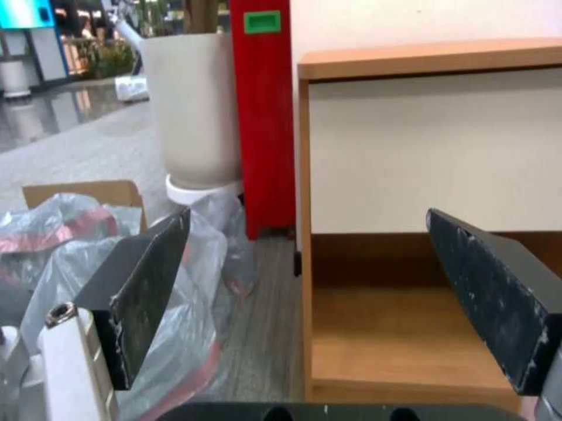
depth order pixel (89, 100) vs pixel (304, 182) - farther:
Pixel (89, 100).
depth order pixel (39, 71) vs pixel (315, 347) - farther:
Pixel (39, 71).
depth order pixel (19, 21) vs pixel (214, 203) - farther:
Pixel (19, 21).
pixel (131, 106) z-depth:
3.47 meters.
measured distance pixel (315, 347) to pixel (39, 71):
6.44 meters.
